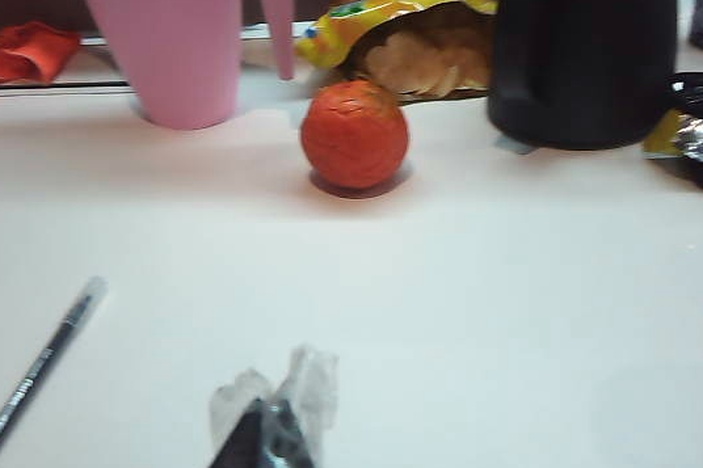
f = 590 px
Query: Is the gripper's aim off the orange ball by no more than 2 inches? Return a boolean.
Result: False
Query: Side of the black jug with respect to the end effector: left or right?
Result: Right
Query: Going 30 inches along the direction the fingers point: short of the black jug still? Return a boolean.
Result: False
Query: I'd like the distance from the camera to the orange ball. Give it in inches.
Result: 14.7 inches
